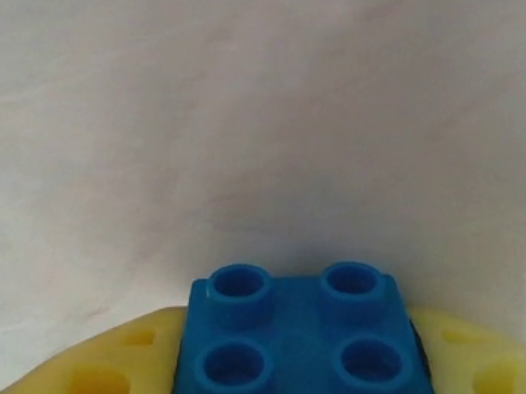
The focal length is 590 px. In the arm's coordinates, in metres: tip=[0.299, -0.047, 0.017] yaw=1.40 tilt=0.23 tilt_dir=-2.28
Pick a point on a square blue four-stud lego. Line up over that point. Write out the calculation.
Square blue four-stud lego: pixel (307, 370)
Spot straight below the gripper: (295, 319)
Error right in the picture ≈ 0.006 m
Error up in the picture ≈ 0.010 m (as if seen from straight overhead; perspective puts the point's pixel below the landing spot)
Picture right, in the arm's axes = (cos(yaw), sin(yaw)) = (cos(1.40), sin(1.40)) = (0.170, 0.985)
Picture up, in the arm's axes = (-sin(yaw), cos(yaw)) = (-0.985, 0.170)
Move = error right · picture right + error up · picture up = 0.006 · (0.170, 0.985) + 0.010 · (-0.985, 0.170) = (-0.009, 0.008) m
New position = tip + move = (0.299, -0.047) + (-0.009, 0.008) = (0.290, -0.039) m
Distance to move = √((-0.009)² + 0.008²) = 0.012 m
Already lined up (within 0.02 m)? 0.012 < 0.02, so yes
